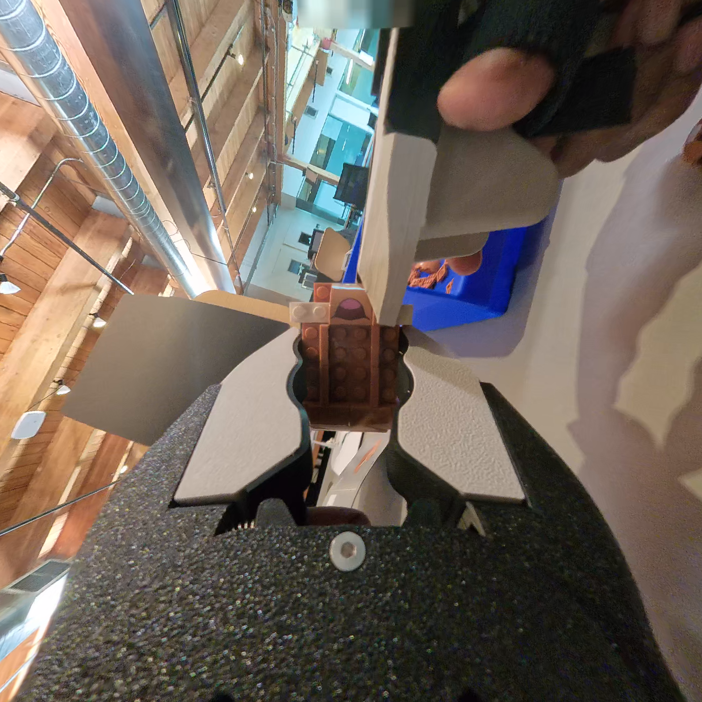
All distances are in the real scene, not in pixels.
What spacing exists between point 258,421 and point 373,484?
0.324 meters

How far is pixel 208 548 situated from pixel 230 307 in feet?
2.004

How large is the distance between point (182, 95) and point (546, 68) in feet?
16.642

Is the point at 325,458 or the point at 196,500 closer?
the point at 196,500

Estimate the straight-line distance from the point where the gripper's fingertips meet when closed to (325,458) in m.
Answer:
1.871

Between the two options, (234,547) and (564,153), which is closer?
(234,547)

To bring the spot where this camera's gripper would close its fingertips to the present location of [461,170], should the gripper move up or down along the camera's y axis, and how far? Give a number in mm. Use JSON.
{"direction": "up", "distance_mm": 45}

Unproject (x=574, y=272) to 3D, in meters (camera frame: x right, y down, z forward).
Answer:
(0.133, -0.047, 0.175)

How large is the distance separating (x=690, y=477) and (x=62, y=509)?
5.834 m

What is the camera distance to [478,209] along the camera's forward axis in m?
0.091

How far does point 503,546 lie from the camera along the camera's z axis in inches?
2.12

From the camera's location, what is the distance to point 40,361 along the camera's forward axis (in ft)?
9.144

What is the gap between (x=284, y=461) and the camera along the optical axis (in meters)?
0.069

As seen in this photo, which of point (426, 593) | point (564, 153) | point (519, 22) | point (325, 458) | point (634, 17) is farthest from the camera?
point (325, 458)

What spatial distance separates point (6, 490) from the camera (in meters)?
3.206

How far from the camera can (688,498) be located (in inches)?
3.98

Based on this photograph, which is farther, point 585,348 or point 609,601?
point 585,348

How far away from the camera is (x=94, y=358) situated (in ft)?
2.058

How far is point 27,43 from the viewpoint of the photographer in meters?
1.439

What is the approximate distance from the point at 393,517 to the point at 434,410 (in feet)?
0.834

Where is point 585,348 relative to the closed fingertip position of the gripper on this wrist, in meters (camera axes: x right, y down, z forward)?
(0.123, 0.008, 0.010)

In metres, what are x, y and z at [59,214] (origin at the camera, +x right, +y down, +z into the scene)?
(-2.776, -1.297, 2.804)

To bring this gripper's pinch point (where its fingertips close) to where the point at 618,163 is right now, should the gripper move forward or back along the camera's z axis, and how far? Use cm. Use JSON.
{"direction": "forward", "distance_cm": 2.6}

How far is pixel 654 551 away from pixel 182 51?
4.779m

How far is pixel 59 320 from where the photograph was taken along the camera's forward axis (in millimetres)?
2893

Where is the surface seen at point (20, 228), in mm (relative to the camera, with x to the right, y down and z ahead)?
(-2724, -1012, 2429)

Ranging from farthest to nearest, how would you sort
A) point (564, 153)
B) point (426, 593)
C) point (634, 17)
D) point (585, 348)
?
point (585, 348) → point (564, 153) → point (634, 17) → point (426, 593)
